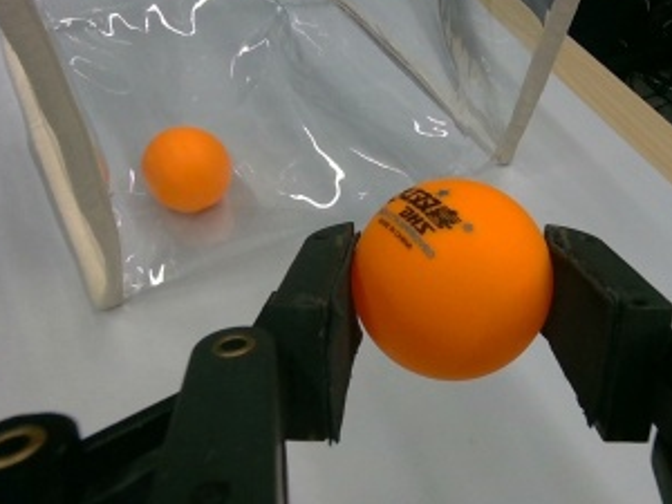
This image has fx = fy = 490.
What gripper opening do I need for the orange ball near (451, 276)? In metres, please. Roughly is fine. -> Just about 0.03 metres.
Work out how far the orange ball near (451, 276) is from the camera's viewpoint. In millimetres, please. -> It's 70 millimetres away.
